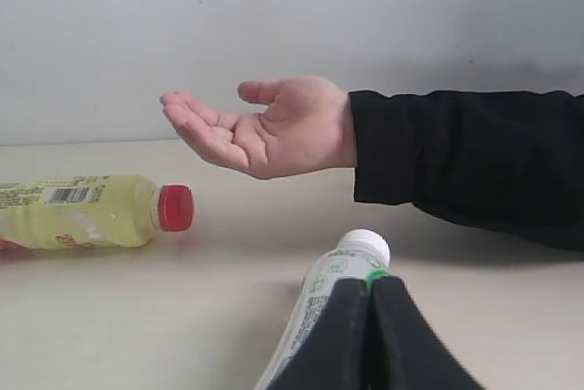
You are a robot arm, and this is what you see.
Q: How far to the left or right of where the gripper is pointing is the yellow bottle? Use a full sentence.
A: The off-center distance of the yellow bottle from the gripper centerline is 0.222 m to the left.
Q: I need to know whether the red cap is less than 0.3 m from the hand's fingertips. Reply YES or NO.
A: NO
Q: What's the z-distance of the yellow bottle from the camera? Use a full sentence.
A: From the look of it, the yellow bottle is 0.478 m from the camera.
